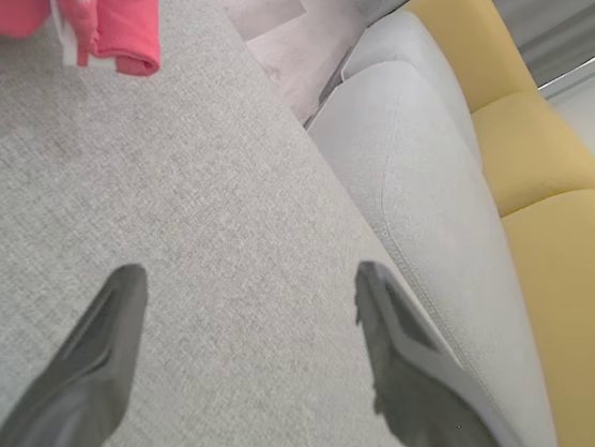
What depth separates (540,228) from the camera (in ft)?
5.00

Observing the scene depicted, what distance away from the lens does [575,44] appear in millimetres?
3388

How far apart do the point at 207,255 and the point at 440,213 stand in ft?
2.01

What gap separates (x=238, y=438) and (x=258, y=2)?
5.808 ft

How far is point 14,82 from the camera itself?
16.7 cm

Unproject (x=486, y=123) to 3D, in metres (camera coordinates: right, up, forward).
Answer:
(0.852, 0.449, 2.478)

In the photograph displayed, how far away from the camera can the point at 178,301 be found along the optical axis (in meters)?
0.18

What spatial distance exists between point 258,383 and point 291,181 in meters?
0.14

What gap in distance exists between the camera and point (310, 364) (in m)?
0.24

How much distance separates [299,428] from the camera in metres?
0.21

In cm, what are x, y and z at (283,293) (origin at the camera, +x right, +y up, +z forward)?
(-0.7, -3.3, 24.4)

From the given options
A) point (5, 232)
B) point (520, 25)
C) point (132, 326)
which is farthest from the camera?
point (520, 25)

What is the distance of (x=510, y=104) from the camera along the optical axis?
2.55 metres

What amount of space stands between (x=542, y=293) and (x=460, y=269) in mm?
672

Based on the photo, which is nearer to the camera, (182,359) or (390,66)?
(182,359)

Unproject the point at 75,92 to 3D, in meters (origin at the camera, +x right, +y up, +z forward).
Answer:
(-0.082, 0.048, 0.189)

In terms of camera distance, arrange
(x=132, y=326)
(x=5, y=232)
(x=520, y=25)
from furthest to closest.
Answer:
(x=520, y=25)
(x=5, y=232)
(x=132, y=326)

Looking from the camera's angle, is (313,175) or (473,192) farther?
(473,192)

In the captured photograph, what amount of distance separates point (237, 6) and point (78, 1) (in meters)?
1.52

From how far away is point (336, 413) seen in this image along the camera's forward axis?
237 millimetres

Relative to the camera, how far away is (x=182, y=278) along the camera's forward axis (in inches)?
7.54

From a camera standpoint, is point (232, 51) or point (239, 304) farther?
point (232, 51)

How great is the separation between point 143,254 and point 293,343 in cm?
8.4
